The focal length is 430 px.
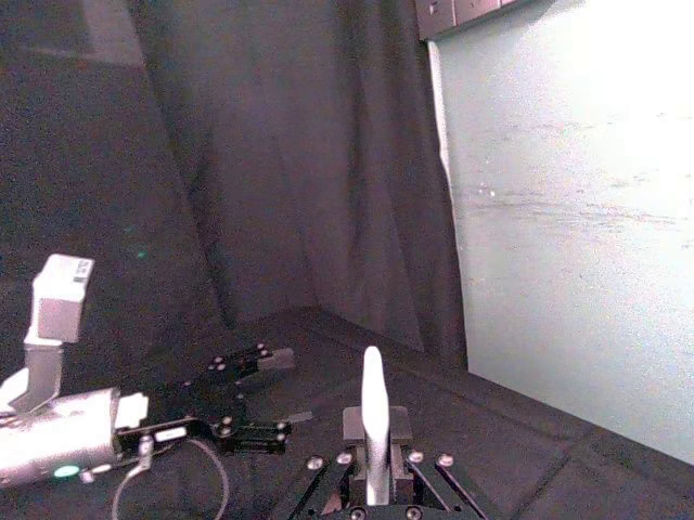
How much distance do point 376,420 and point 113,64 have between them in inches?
28.37

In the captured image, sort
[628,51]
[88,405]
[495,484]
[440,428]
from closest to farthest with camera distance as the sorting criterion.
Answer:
[88,405] → [495,484] → [440,428] → [628,51]

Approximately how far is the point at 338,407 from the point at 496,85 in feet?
1.950

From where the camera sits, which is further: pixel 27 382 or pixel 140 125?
pixel 140 125

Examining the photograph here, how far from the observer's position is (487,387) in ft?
1.664

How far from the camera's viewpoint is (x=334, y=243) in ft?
2.880

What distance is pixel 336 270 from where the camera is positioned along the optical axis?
35.21 inches

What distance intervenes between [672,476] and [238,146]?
732mm

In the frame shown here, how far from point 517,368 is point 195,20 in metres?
0.872

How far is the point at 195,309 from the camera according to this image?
0.794m

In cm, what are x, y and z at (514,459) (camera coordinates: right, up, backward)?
(15.7, -18.6, -39.5)

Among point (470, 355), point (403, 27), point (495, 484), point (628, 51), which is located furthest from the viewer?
point (470, 355)

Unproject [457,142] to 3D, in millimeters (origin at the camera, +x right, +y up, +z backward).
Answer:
(216, 231, -833)

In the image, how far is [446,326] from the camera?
2.991ft

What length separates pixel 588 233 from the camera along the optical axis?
67.7 cm

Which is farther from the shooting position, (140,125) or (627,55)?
(140,125)

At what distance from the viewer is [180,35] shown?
686 millimetres

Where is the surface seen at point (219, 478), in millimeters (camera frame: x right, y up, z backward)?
(-130, -224, -435)

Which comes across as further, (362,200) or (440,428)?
(362,200)

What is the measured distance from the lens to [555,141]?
2.228 ft

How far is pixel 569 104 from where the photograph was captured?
2.119 feet

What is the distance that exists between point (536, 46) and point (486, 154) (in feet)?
0.631

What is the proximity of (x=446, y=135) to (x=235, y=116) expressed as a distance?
405mm
